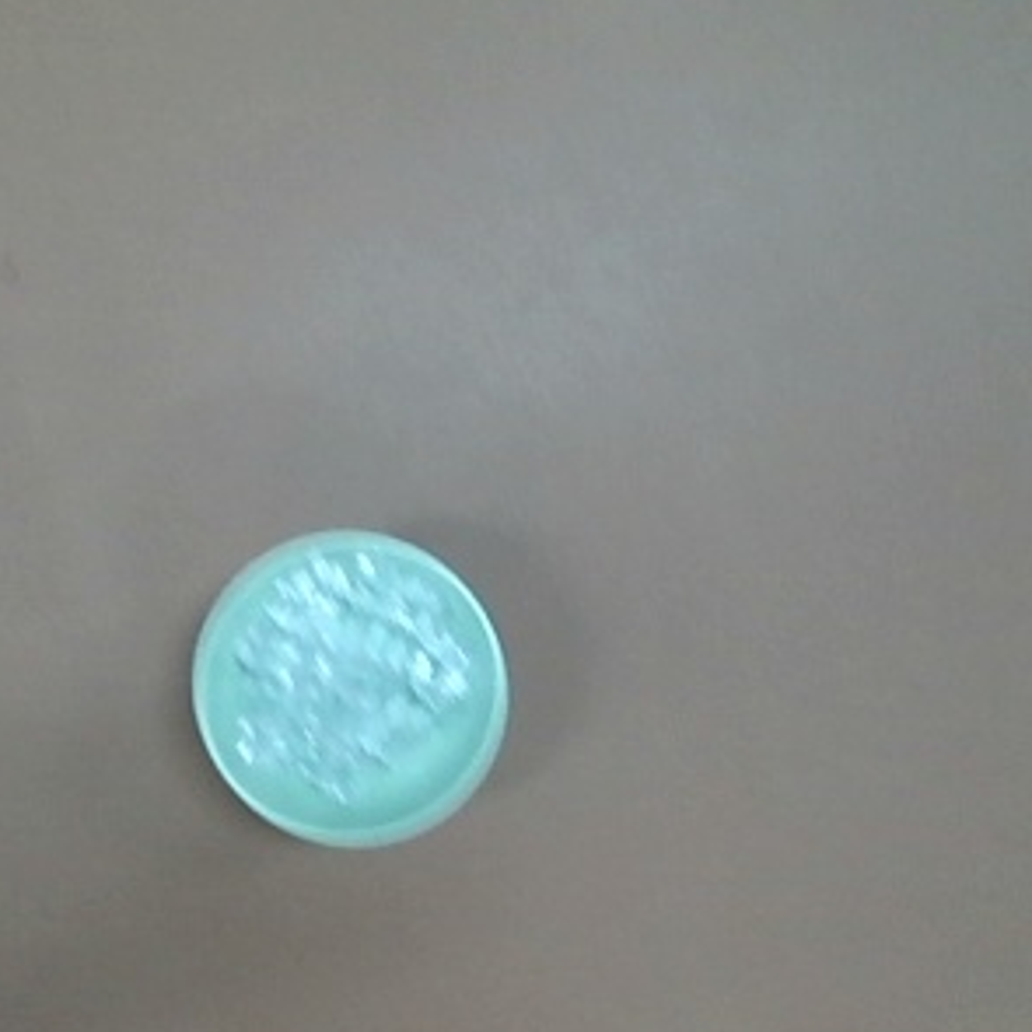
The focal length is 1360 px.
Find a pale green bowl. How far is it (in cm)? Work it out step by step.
Location: (386, 806)
Edge pixels: (194, 689), (505, 689)
Apparent size = 505 - 194 = 311 px
Actual size ≈ 13.5 cm
Depth = focal length × actual size / apparent size = 1360 × 13.5 / 311 = 59.0 cm
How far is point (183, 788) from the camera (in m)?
0.645
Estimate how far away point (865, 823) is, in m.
0.649
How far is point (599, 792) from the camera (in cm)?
64.6
